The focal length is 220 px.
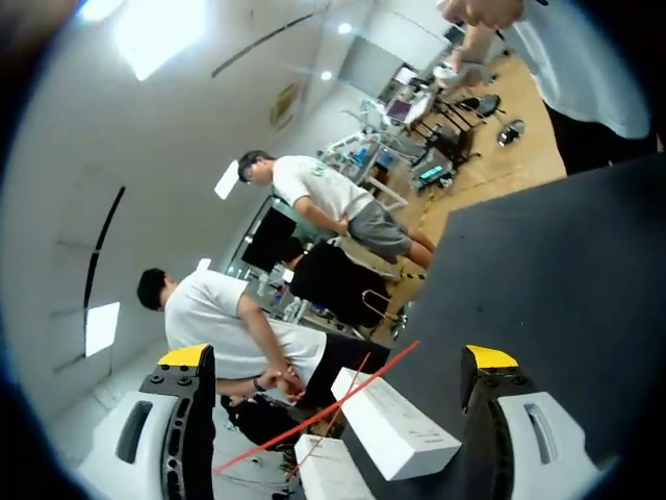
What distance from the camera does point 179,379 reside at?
6.1cm

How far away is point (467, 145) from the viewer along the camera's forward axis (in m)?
2.001

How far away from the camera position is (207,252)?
12.894ft

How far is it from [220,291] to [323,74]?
4839mm

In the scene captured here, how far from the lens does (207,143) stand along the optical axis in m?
2.003

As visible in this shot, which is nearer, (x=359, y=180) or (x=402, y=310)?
(x=402, y=310)

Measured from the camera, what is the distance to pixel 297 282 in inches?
50.42

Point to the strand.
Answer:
(313, 422)

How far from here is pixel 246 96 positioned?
6.697ft

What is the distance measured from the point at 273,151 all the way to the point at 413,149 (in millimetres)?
3098

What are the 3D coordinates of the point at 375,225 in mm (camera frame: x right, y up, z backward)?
(209, 168, -1246)

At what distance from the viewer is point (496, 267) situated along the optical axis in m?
0.323

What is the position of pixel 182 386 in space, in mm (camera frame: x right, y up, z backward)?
(-61, -52, -58)

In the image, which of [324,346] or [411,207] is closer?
[324,346]

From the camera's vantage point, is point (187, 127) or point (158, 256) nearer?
point (187, 127)

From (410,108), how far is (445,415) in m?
2.416

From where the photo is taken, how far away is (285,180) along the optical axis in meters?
1.094

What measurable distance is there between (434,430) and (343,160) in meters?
3.324
